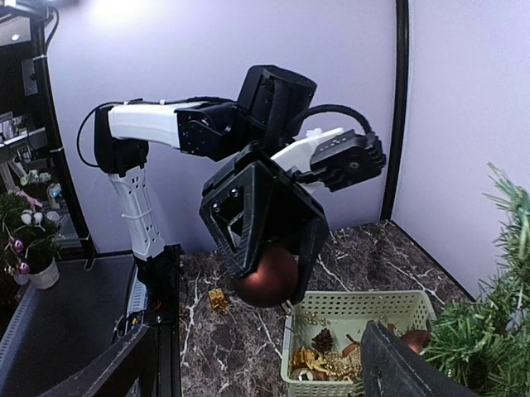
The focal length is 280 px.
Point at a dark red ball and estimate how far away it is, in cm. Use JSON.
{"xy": [267, 287], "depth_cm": 17.5}
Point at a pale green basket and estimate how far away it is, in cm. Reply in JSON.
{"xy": [406, 309], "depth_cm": 53.2}
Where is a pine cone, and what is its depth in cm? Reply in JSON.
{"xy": [323, 342], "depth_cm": 48.9}
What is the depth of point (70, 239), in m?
0.81
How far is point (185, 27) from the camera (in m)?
0.58
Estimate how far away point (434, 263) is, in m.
0.69
